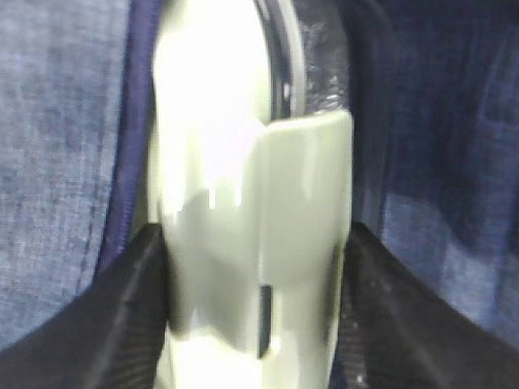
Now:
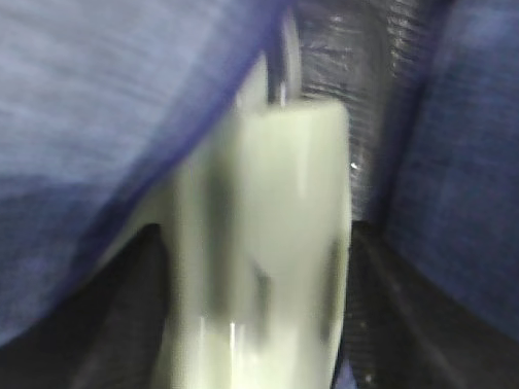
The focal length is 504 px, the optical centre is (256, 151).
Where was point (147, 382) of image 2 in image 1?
on the gripper
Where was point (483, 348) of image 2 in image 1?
on the gripper
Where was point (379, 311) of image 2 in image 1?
on the gripper
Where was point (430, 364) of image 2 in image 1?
on the gripper
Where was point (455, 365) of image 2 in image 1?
on the gripper
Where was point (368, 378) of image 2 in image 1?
on the gripper
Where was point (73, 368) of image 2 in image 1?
on the gripper
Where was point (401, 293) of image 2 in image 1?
on the gripper
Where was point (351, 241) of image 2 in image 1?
on the gripper
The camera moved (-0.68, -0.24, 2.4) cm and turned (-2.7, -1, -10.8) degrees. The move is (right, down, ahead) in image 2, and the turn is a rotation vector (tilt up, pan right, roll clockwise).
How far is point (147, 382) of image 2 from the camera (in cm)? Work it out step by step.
In image 1: it moves with the camera, so can't triangulate
Depth ≈ 10.4 cm
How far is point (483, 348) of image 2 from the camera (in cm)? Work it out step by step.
In image 1: it moves with the camera, so can't triangulate
Depth ≈ 7.0 cm
